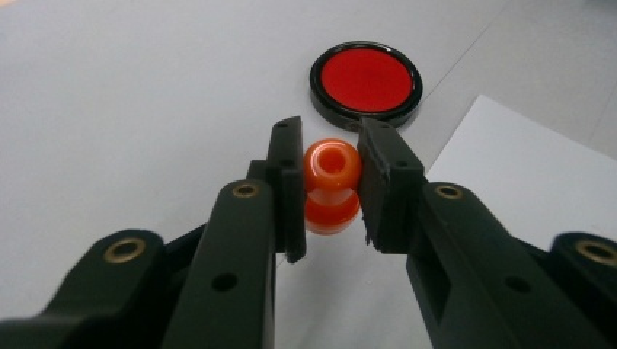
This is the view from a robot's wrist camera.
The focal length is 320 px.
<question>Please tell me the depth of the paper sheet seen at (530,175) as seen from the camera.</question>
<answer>17.4 centimetres</answer>
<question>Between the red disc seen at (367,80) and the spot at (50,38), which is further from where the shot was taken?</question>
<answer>The spot at (50,38)</answer>
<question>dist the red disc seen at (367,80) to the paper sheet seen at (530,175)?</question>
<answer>10.6 centimetres</answer>
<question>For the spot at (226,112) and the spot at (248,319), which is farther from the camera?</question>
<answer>The spot at (226,112)</answer>
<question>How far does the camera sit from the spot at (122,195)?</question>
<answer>16.2 centimetres</answer>
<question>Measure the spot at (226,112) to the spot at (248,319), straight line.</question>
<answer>16.3 centimetres</answer>
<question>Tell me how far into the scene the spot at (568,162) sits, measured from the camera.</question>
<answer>17.9 centimetres</answer>
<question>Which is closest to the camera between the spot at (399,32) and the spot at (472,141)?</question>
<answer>The spot at (472,141)</answer>
